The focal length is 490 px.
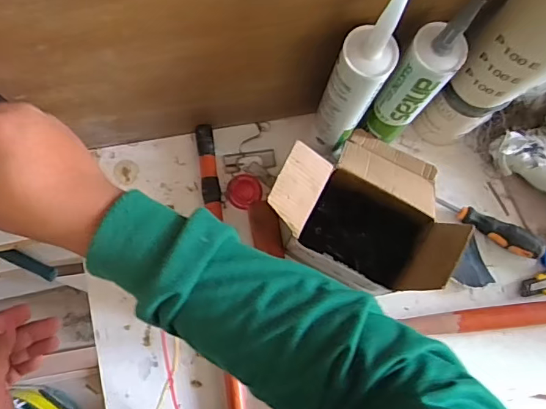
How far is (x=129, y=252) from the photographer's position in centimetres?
31.4

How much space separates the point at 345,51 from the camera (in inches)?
16.99

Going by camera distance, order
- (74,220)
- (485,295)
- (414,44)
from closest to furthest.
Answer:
1. (74,220)
2. (414,44)
3. (485,295)

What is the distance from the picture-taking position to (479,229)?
0.590 m

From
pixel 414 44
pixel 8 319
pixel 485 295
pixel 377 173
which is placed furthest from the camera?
pixel 485 295

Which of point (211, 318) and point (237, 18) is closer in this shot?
point (211, 318)

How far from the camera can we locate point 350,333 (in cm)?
30.6

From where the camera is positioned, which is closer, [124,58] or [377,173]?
[124,58]

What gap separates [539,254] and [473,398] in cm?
36.5

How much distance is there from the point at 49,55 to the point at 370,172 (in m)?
0.322

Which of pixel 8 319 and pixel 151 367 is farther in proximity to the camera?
pixel 151 367

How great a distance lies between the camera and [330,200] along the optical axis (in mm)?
528

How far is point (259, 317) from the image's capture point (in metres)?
0.316

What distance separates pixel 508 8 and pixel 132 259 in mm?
369

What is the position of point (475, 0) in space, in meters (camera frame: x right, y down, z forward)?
(0.151, -0.151, 0.371)

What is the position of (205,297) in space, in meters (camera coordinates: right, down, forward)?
(-0.044, 0.061, 0.319)

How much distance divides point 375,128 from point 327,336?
0.335 metres

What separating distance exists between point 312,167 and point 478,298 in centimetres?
28.3

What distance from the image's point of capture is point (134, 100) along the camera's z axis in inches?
20.19

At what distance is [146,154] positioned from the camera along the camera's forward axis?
61.7 cm

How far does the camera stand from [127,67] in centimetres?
43.9

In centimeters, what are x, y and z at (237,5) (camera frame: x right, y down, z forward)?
(-2.8, -15.4, 38.9)

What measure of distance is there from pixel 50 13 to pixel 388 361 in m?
0.326
